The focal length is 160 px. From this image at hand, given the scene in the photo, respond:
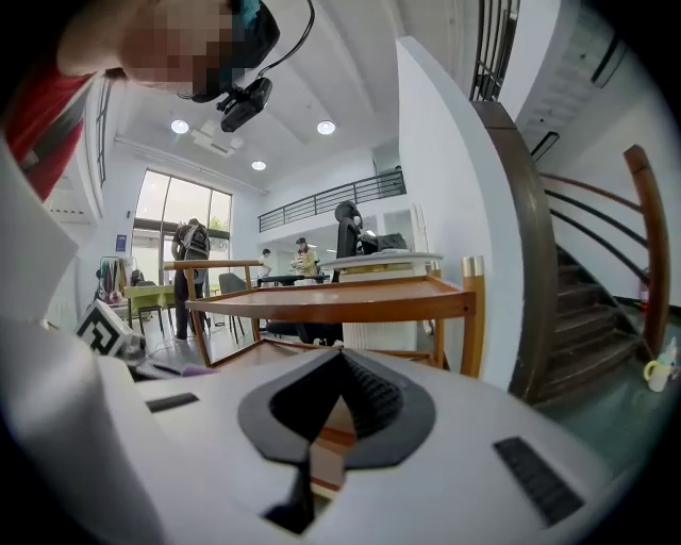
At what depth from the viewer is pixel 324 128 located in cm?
302.5

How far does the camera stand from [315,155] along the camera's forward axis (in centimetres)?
423.5

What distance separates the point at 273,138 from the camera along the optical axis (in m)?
3.467

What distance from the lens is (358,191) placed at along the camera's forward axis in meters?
3.851

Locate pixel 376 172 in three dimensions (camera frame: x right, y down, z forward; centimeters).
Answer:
(86.1, -259.6, 376.5)

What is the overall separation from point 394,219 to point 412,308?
12.932ft

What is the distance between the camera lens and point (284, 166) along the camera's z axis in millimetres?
4512

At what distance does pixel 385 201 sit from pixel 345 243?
3.281 m

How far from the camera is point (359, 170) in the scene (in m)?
3.889

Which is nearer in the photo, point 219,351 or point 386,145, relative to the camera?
point 219,351

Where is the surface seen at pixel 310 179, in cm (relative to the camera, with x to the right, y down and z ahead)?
(-100.0, -282.4, 443.3)

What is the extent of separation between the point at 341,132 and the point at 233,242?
14.507 ft

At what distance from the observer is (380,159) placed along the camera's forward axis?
3.934m

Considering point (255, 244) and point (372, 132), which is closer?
point (372, 132)

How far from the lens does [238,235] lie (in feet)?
14.687

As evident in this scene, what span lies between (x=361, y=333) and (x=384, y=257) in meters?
0.286

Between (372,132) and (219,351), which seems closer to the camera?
(219,351)
